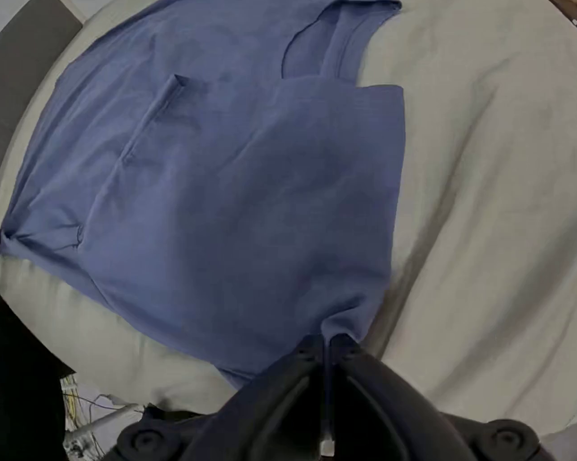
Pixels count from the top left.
Estimate the distance that separates the spot at (286, 118) and the spot at (524, 89). In cm, please. Answer in JSON.
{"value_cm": 18.4}
camera to the spot at (524, 89) distance pls
In cm, please. Answer in JSON.
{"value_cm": 11.5}
How far does the spot at (389, 182) lie from the point of view of this shot? In cm, please. Answer in JSON.
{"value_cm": 12.7}
Please report the distance between the lens and the spot at (286, 118). In cm, please. Answer in JSON.
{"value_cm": 14.6}
